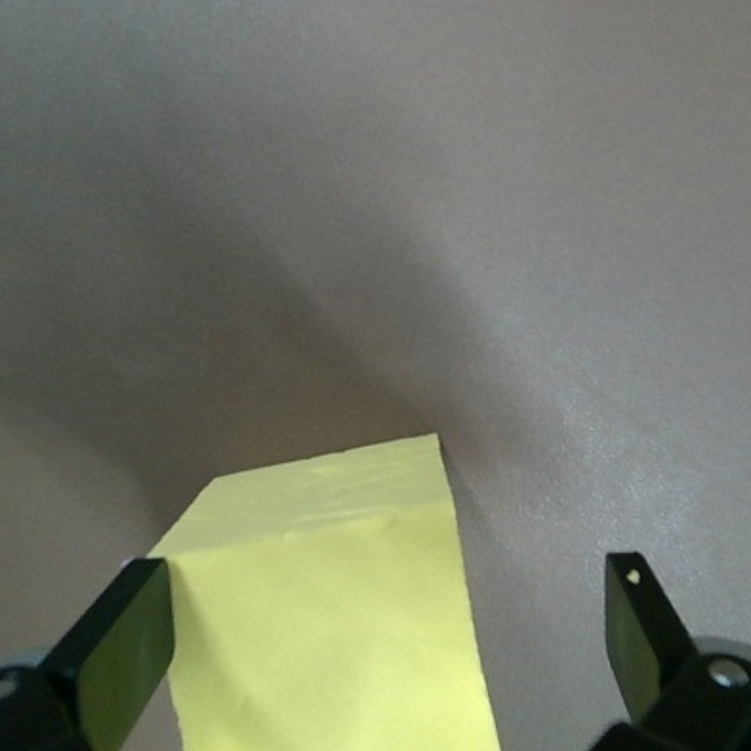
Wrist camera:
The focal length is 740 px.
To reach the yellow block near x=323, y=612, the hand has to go left.
